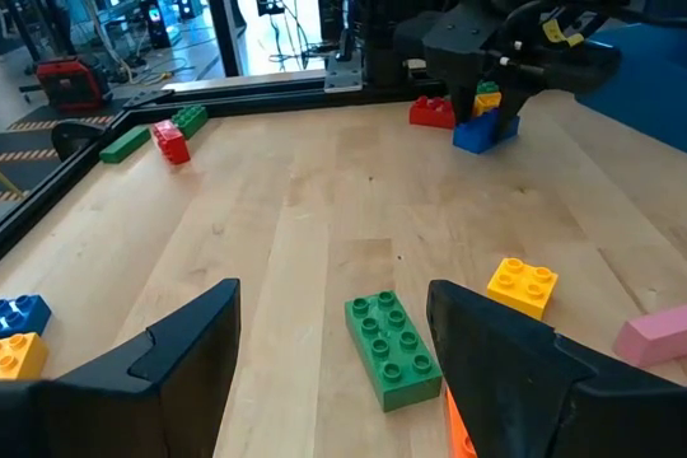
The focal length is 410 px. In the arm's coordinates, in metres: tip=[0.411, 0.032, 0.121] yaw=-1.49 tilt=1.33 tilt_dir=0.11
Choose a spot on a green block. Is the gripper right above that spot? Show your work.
Green block: at (402, 368)
Spot straight below the gripper: below the image
Error right in the image ≈ 0.030 m
Error up in the image ≈ 0.058 m
Image right, in the arm's axes = (cos(yaw), sin(yaw)) = (cos(-1.49), sin(-1.49)) = (0.081, -0.997)
Image up, in the arm's axes = (-sin(yaw), cos(yaw)) = (0.997, 0.081)
Move = error right · image right + error up · image up = 0.030 · (0.081, -0.997) + 0.058 · (0.997, 0.081) = (0.060, -0.025) m
Goal = tip + move = (0.411, 0.032) + (0.060, -0.025) = (0.471, 0.007) m
Distance to move = √(0.060² + (-0.025)²) = 0.065 m
Lined up (within 0.02 m)? 0.065 ≥ 0.02, so no
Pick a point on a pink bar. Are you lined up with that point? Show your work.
Pink bar: at (659, 336)
Spot straight below the gripper: below the image
Error right in the image ≈ 0.156 m
Error up in the image ≈ 0.060 m
Image right, in the arm's axes = (cos(yaw), sin(yaw)) = (cos(-1.49), sin(-1.49)) = (0.081, -0.997)
Image up, in the arm's axes = (-sin(yaw), cos(yaw)) = (0.997, 0.081)
Move = error right · image right + error up · image up = 0.156 · (0.081, -0.997) + 0.060 · (0.997, 0.081) = (0.072, -0.151) m
Goal = tip + move = (0.411, 0.032) + (0.072, -0.151) = (0.483, -0.119) m
Distance to move = √(0.072² + (-0.151)²) = 0.167 m
Lined up (within 0.02 m)? 0.167 ≥ 0.02, so no
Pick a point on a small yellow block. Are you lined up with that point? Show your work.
Small yellow block: at (520, 284)
Spot straight below the gripper: below the image
Error right in the image ≈ 0.111 m
Error up in the image ≈ 0.107 m
Image right, in the arm's axes = (cos(yaw), sin(yaw)) = (cos(-1.49), sin(-1.49)) = (0.081, -0.997)
Image up, in the arm's axes = (-sin(yaw), cos(yaw)) = (0.997, 0.081)
Move = error right · image right + error up · image up = 0.111 · (0.081, -0.997) + 0.107 · (0.997, 0.081) = (0.116, -0.102) m
Goal = tip + move = (0.411, 0.032) + (0.116, -0.102) = (0.527, -0.070) m
Distance to move = √(0.116² + (-0.102)²) = 0.154 m
Lined up (within 0.02 m)? 0.154 ≥ 0.02, so no
